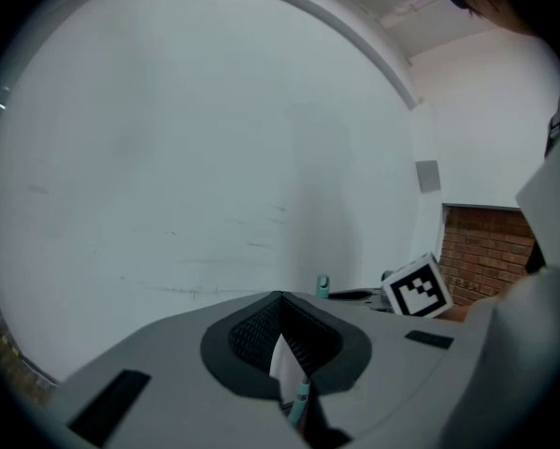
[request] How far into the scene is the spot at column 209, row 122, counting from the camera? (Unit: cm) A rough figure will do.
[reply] Maybe 23 cm.
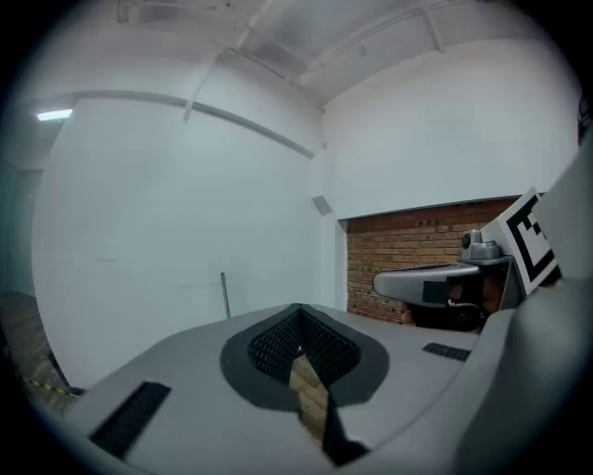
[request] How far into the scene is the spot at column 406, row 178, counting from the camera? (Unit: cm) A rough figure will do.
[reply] Maybe 92 cm.
